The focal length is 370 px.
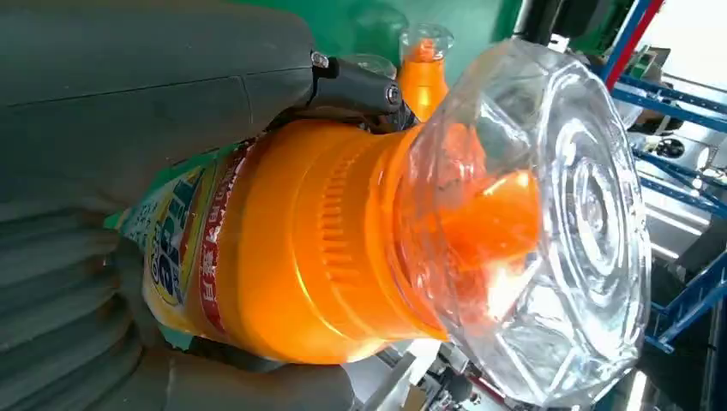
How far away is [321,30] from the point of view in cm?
34.5

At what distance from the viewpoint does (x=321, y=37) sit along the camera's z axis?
0.349 metres

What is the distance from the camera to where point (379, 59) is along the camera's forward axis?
1.276ft
